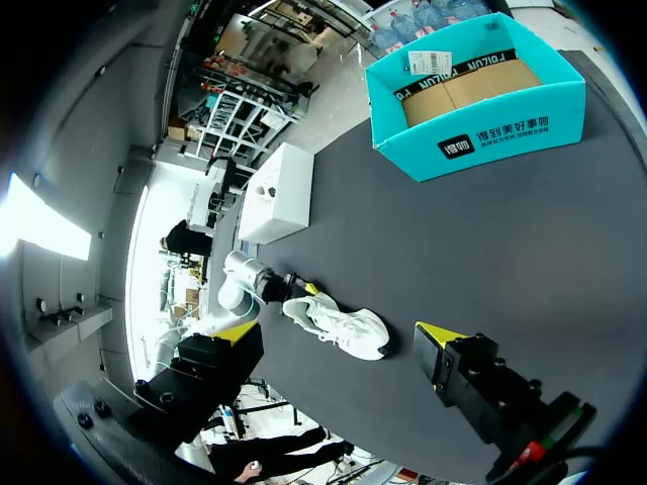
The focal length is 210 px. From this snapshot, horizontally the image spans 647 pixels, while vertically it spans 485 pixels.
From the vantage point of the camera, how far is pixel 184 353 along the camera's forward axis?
6.2 cm

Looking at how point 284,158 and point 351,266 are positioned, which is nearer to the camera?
point 351,266

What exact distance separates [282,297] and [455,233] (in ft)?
1.63

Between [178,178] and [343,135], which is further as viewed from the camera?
[178,178]

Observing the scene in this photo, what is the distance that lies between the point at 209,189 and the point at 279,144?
2.07 meters

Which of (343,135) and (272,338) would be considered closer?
(343,135)

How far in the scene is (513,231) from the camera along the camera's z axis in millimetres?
268

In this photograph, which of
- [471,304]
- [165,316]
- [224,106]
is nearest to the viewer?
[471,304]

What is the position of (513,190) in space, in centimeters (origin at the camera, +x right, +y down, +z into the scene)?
(30.8, -10.3, 27.0)

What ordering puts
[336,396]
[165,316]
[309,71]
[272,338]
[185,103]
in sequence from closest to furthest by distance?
[336,396] → [272,338] → [165,316] → [185,103] → [309,71]

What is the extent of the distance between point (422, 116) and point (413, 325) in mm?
487

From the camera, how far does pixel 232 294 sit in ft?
2.01

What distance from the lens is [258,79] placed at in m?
2.62

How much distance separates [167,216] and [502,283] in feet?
16.74

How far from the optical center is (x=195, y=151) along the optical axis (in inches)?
152.16

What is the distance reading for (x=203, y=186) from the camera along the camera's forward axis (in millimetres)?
4039

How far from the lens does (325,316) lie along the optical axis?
0.48 m

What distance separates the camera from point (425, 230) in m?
0.40

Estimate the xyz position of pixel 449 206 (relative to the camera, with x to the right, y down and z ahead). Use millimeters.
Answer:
(216, -82, 368)

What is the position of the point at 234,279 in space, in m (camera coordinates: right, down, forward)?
(-0.347, 0.102, 0.640)

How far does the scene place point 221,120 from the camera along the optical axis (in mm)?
2860

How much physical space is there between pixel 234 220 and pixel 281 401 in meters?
1.87

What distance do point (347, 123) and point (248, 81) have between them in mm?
2010
